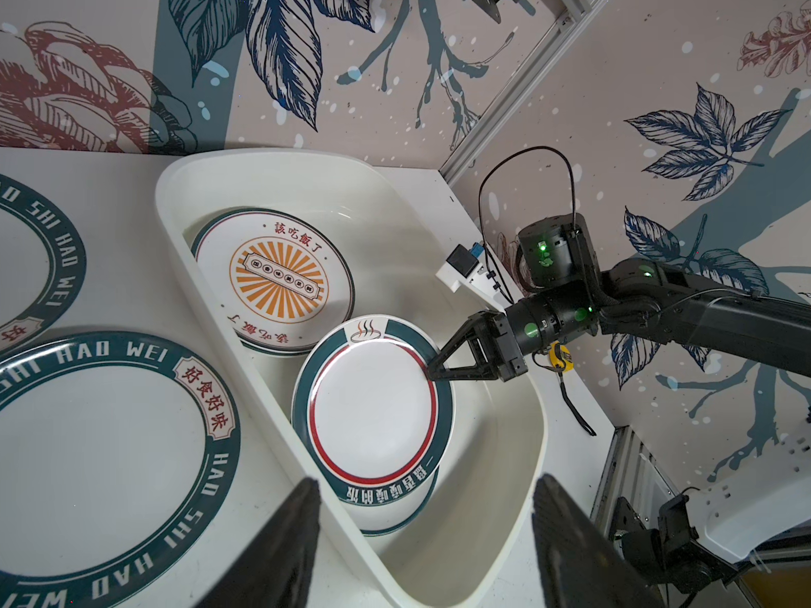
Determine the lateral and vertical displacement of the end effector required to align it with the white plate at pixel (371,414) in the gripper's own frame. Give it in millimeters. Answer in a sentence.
The alignment correction needed for the white plate at pixel (371,414) in the end effector's frame is 58 mm to the left and 191 mm down.
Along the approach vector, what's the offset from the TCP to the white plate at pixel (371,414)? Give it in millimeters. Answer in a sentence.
The remaining forward travel before the fingers are even with the white plate at pixel (371,414) is 218 mm.
